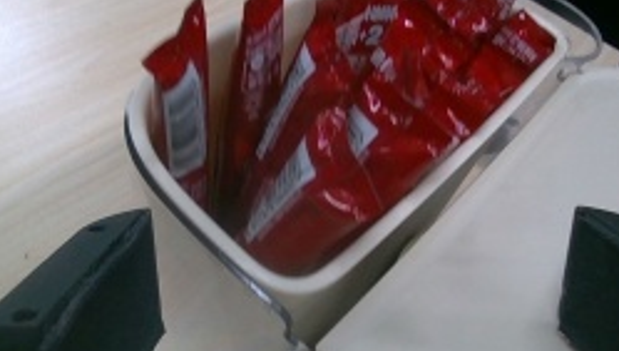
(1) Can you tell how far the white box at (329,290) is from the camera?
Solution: roughly 0.112 metres
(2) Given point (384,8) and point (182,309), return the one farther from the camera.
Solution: point (384,8)
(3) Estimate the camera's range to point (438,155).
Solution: roughly 0.130 metres
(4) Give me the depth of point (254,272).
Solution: roughly 0.108 metres
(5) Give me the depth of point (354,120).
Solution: roughly 0.136 metres
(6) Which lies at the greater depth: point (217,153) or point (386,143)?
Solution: point (217,153)
